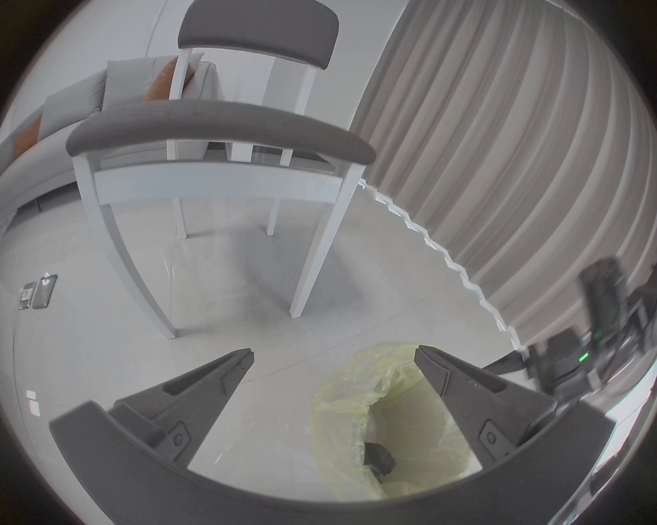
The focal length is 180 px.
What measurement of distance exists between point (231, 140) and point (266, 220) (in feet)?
2.21

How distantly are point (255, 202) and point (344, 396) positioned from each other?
91.0 cm

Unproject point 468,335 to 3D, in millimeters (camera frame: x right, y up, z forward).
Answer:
(666, -342, 673)

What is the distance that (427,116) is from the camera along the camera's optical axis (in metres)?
1.05

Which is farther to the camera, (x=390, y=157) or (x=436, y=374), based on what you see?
(x=390, y=157)

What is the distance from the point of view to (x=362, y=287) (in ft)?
2.19

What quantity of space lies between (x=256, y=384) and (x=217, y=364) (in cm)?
36.5

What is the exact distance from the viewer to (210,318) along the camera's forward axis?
0.40 metres

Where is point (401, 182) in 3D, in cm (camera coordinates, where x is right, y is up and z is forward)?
(63.6, 71.1, 141.5)

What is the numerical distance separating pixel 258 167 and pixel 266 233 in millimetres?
562

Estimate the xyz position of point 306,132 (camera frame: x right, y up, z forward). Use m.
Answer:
(-0.022, 0.133, 0.155)

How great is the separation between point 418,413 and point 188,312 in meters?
0.57

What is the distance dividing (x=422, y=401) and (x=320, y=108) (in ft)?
6.98

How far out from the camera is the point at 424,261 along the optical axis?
39.61 inches

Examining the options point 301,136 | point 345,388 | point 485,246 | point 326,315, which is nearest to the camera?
point 301,136

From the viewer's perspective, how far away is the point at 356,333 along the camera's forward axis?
1.706ft

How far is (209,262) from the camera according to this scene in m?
0.52

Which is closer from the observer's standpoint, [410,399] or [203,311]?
[410,399]

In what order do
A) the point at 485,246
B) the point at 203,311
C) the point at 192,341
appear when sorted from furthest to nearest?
the point at 485,246
the point at 203,311
the point at 192,341

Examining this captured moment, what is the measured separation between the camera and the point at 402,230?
1.23 meters

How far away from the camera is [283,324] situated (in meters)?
0.46

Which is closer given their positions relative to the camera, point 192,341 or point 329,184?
point 329,184

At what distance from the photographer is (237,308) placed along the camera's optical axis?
45.1cm
